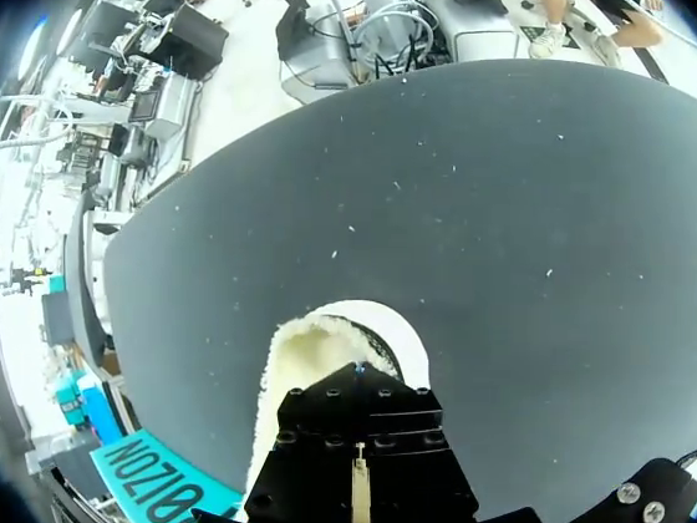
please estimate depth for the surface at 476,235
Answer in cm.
~12 cm
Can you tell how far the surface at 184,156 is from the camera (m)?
~1.38 m
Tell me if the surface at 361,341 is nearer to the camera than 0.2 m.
yes
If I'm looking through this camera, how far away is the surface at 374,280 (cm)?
~14 cm
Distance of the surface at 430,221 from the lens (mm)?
~130 mm
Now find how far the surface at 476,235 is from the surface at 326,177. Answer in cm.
~9 cm
